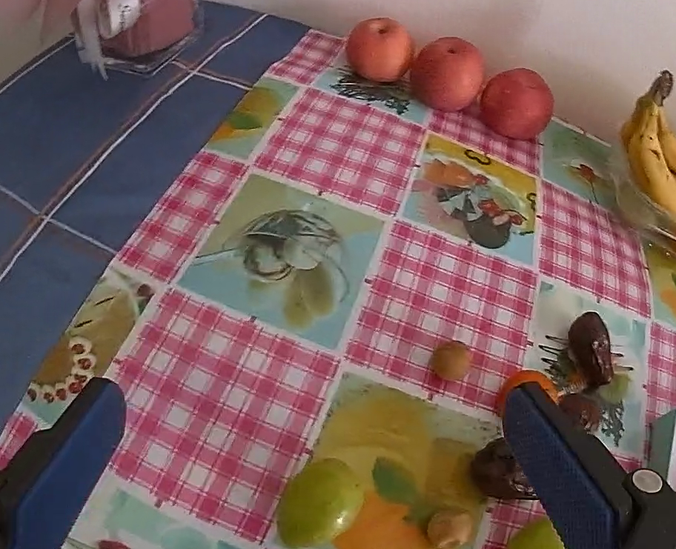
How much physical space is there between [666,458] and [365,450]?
0.721 feet

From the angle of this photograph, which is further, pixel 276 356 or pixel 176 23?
pixel 176 23

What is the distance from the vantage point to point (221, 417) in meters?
0.250

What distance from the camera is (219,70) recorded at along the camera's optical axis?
0.427 m

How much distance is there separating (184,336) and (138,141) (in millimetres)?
192

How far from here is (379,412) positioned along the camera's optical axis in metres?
0.267

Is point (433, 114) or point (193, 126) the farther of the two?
point (433, 114)

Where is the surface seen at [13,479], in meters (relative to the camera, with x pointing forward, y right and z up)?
(0.063, -0.059, -0.040)

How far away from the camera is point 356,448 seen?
0.829 ft

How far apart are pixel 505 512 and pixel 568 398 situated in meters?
0.084

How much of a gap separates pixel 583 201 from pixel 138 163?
1.367 ft

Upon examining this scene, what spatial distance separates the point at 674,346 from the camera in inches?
12.63

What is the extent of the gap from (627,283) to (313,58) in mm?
395

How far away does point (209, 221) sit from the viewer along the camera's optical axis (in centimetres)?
32.2

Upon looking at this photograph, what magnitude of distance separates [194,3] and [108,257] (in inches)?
12.19

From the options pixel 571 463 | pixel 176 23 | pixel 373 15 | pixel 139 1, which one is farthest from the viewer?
pixel 373 15

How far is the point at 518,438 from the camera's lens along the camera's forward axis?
104mm

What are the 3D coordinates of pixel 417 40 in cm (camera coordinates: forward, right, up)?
(47.7, 9.7, 27.1)

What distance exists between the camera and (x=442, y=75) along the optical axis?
0.406m

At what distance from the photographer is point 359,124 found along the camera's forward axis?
15.65 inches

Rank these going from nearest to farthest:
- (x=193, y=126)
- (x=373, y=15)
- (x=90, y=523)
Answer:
(x=90, y=523) < (x=193, y=126) < (x=373, y=15)

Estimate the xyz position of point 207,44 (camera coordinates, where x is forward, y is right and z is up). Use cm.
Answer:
(45.2, -14.6, 26.0)

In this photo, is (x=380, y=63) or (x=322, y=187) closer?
(x=322, y=187)
